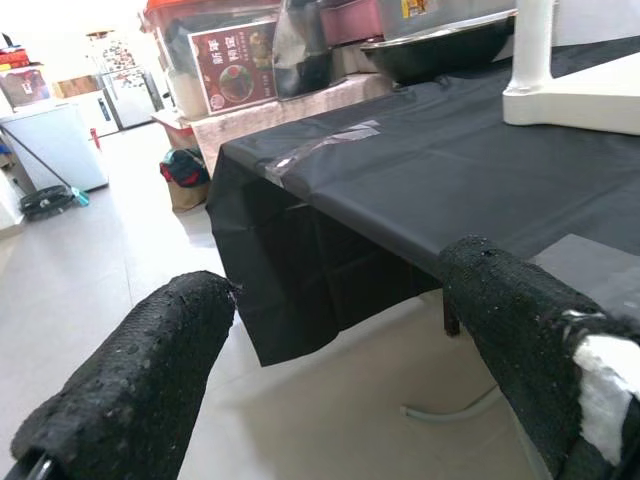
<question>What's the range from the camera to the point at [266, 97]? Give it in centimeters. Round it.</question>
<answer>106</answer>
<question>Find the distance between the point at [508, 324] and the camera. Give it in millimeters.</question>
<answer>78</answer>
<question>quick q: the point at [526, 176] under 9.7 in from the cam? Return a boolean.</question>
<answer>false</answer>
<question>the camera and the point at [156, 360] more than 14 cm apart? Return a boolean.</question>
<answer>false</answer>
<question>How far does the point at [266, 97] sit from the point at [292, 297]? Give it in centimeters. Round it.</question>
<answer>54</answer>
